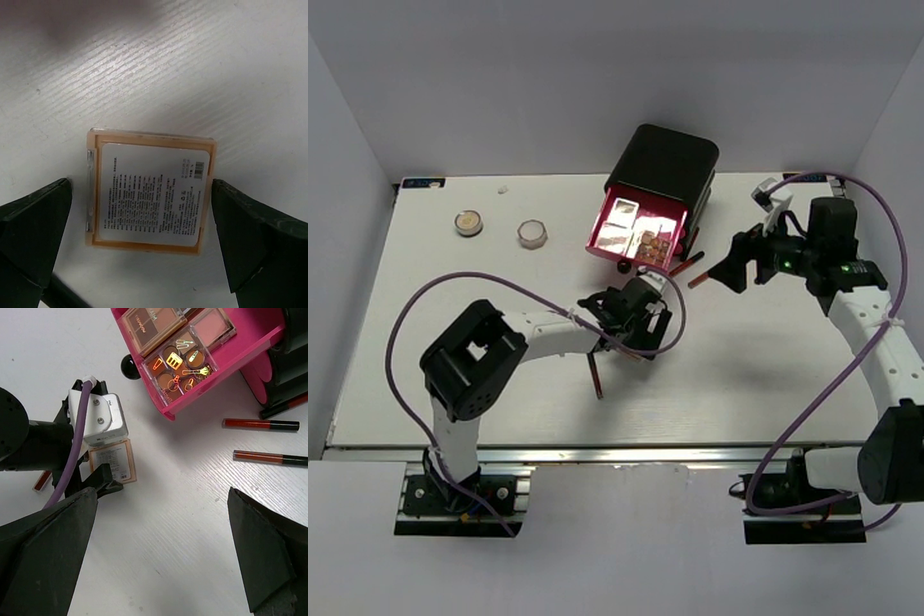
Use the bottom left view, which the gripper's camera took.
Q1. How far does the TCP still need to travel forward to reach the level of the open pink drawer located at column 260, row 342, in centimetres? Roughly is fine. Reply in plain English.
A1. The axial distance from the jaws to the open pink drawer located at column 260, row 342 is 15 cm.

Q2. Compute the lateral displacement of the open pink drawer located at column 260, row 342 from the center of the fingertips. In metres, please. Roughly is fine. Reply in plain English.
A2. To be in line with the open pink drawer located at column 260, row 342, the fingertips should slide 0.08 m to the right.

